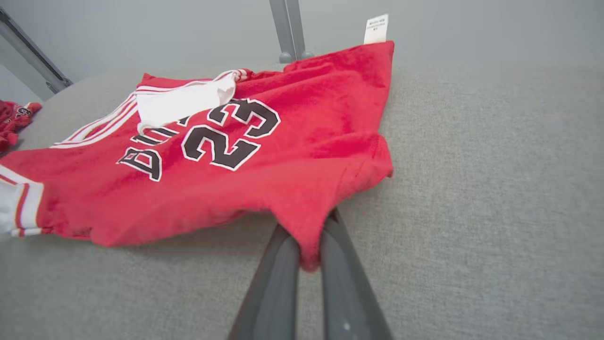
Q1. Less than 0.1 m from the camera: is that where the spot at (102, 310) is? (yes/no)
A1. no

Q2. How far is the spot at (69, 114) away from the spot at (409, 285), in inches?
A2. 21.4 in

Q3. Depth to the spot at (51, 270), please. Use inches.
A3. 7.8 in

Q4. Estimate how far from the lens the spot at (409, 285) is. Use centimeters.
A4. 14.8 cm

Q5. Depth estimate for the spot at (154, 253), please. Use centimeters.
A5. 18.8 cm

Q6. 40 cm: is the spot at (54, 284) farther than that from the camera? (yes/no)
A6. no

